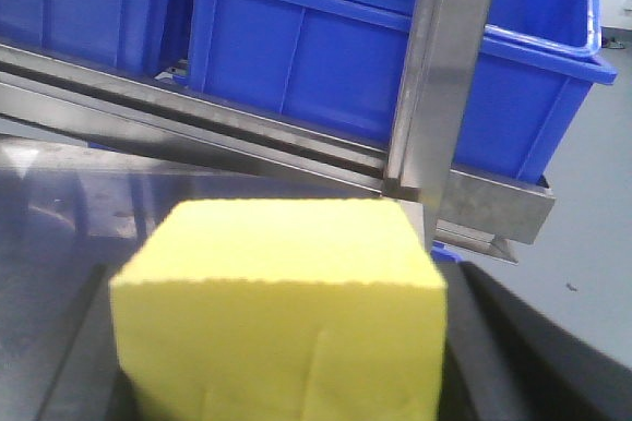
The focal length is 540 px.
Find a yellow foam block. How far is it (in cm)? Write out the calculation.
Location: (283, 312)
Edge pixels: (112, 315), (445, 315)
Apparent span = 445 − 112 = 333 px
Physical span ≈ 4.9 cm
Distance = focal length × physical span ÷ apparent span = 540 × 4.9 ÷ 333 = 7.9 cm
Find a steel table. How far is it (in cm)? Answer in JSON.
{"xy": [32, 225], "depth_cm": 47.6}
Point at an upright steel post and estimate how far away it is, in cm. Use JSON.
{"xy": [448, 50], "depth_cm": 52.4}
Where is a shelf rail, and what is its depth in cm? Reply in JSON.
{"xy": [206, 133], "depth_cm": 63.1}
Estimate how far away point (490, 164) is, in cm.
64.3
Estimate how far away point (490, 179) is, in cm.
62.2
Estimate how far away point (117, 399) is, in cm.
7.9
